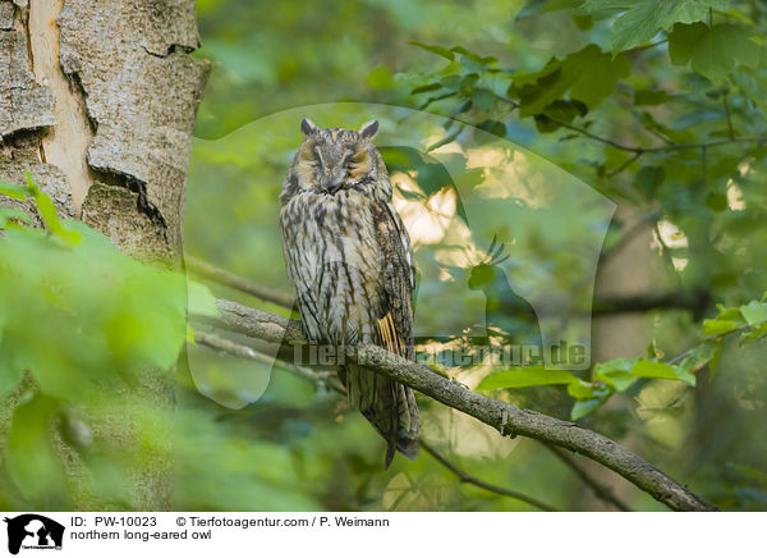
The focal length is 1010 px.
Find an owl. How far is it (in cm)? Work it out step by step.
Location: (352, 268)
Opposite edges: (308, 119), (390, 462)
Span in pixels = √((390 − 308)² + (462 − 119)²) = 353 px
Actual span ≈ 36.0 cm
Distance from the camera = focal length × actual span ÷ span in pixels = 1010 × 36.0 ÷ 353 = 103.0 cm
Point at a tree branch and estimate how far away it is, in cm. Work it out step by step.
Location: (477, 407)
Opposite edges: (216, 303), (715, 507)
Span in pixels = √((715 − 216)² + (507 − 303)²) = 539 px
Actual span ≈ 47.0 cm
Distance from the camera = focal length × actual span ÷ span in pixels = 1010 × 47.0 ÷ 539 = 88.1 cm
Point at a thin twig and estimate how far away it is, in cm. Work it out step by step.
Location: (267, 360)
Opposite edges: (194, 334), (345, 390)
Span in pixels = √((345 − 194)² + (390 − 334)²) = 161 px
Actual span ≈ 17.1 cm
Distance from the camera = focal length × actual span ÷ span in pixels = 1010 × 17.1 ÷ 161 = 107.3 cm
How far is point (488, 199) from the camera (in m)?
1.084
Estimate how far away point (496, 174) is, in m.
1.102
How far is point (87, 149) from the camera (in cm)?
87.6
